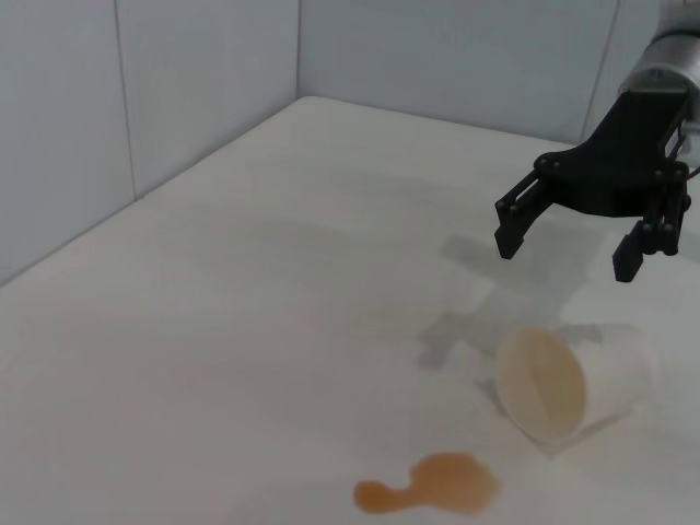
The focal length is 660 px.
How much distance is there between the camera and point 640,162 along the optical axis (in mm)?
413

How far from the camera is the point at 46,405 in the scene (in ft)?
1.349

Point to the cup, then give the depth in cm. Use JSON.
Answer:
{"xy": [569, 383], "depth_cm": 40.3}

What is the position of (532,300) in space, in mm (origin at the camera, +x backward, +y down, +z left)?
(-563, 30, -159)

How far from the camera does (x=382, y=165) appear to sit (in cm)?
78.3

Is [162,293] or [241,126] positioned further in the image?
[241,126]

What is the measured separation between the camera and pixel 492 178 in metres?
0.777

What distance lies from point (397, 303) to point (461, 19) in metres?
0.488

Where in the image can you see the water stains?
[438, 483]

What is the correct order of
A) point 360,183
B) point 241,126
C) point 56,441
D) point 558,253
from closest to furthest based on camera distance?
point 56,441 < point 558,253 < point 360,183 < point 241,126

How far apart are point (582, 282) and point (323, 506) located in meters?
0.341

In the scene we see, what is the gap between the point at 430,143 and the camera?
85.7cm

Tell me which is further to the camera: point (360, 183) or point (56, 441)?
point (360, 183)

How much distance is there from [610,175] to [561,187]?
0.032 m

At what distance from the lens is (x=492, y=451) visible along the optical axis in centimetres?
41.2

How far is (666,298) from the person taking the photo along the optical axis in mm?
586

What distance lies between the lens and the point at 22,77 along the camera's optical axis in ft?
1.578

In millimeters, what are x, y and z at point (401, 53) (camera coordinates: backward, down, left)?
(-908, -288, -80)

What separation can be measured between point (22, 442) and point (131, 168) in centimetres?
31.0
